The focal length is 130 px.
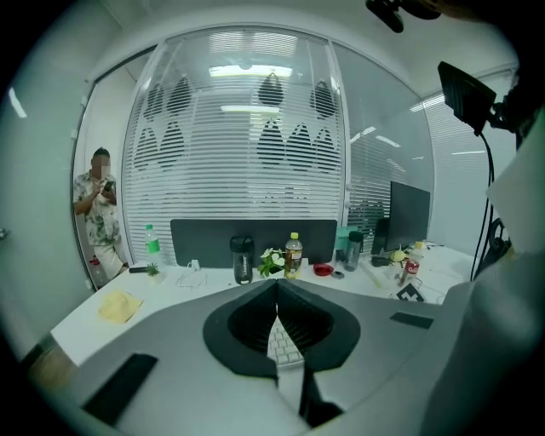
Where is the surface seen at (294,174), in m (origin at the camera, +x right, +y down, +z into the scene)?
(0.101, -0.206, 0.601)

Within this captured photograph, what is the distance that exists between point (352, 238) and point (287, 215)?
1.086 feet

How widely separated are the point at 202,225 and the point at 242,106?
607 millimetres

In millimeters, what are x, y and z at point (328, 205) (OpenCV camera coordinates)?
(288, -62, 642)

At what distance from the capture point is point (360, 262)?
0.599 m

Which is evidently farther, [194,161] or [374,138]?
[374,138]

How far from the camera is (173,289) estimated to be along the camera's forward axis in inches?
15.40

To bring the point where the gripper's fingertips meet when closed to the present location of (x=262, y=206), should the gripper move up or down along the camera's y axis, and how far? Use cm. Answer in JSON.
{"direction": "up", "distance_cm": 10.5}

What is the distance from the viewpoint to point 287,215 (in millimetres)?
621

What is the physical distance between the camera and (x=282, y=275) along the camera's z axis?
0.490m

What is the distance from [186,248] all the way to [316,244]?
2.009 ft

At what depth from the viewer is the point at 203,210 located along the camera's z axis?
21.91 inches

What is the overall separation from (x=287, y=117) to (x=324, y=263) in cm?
77.3

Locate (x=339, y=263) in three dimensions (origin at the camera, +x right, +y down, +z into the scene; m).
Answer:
(0.349, 0.244, 0.615)

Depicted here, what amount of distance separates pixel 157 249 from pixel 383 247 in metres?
1.223

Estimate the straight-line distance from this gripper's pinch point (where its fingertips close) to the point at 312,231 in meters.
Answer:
0.505

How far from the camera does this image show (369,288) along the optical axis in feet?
1.391

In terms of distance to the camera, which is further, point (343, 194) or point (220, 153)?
point (343, 194)

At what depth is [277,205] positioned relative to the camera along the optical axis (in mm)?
609

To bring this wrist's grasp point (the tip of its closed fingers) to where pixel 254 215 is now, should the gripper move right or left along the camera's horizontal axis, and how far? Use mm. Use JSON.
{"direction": "left", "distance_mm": 98}

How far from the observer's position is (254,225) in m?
0.541

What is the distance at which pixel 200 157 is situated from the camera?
522mm

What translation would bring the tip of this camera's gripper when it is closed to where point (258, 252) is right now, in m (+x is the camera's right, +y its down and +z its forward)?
(-0.075, 0.104, 0.451)

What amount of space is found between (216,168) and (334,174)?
58.8 centimetres

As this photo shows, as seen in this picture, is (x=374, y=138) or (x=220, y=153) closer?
(x=220, y=153)
